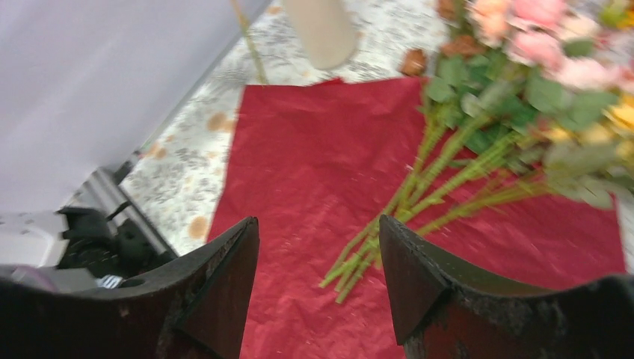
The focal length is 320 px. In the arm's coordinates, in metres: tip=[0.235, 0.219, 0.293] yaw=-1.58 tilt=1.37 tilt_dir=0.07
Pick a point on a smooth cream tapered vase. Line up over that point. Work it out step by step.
Smooth cream tapered vase: at (320, 20)
Where the gripper would land: (409, 301)
Offset right in the image ~ -0.066 m
Offset up in the image ~ 0.400 m
Image right, in the arm's axes = (cos(yaw), sin(yaw)) = (cos(-1.58), sin(-1.58)) = (-0.009, -1.000)
Image up, in the arm's axes = (-sin(yaw), cos(yaw)) = (1.000, -0.009)
Move = offset right * image right + offset up * image up = -0.066 * (-0.009, -1.000) + 0.400 * (1.000, -0.009) = (0.401, 0.062) m
New position = tip + move = (0.235, 0.219) + (0.401, 0.062) = (0.636, 0.281) m
Distance to move = sqrt(0.401**2 + 0.062**2) = 0.406 m
Lined up to begin with (within 0.02 m)? 0.406 >= 0.02, so no
